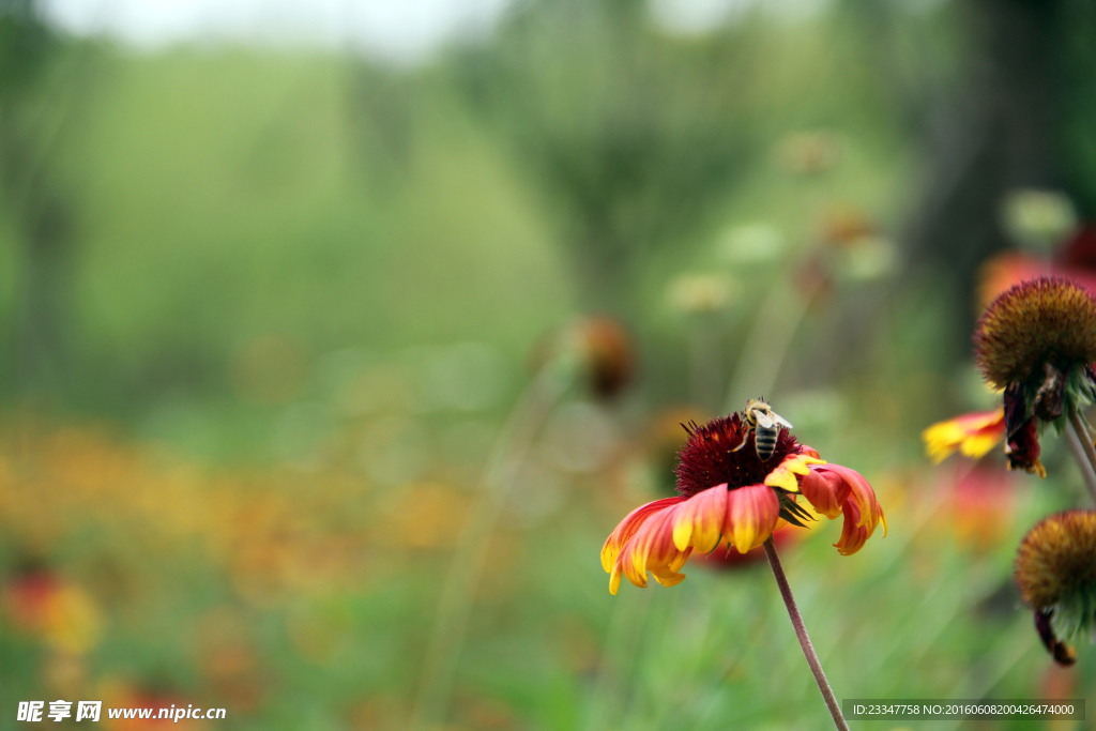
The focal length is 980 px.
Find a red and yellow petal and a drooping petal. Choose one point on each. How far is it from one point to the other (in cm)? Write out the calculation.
Red and yellow petal: at (847, 502), depth ≈ 19.8 cm
Drooping petal: at (651, 552), depth ≈ 19.0 cm
Offset in the image plane ≈ 4.1 cm
Depth offset = 19.8 − 19.0 = 0.8 cm
Total distance = √(offset in the image plane² + depth offset²) = √(4.1² + 0.8²) = 4.2 cm
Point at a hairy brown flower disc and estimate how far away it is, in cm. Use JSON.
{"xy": [727, 456], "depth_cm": 22.9}
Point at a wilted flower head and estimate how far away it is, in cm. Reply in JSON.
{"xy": [735, 503], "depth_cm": 18.6}
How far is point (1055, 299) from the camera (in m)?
0.216
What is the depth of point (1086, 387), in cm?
21.5
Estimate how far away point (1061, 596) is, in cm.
21.3
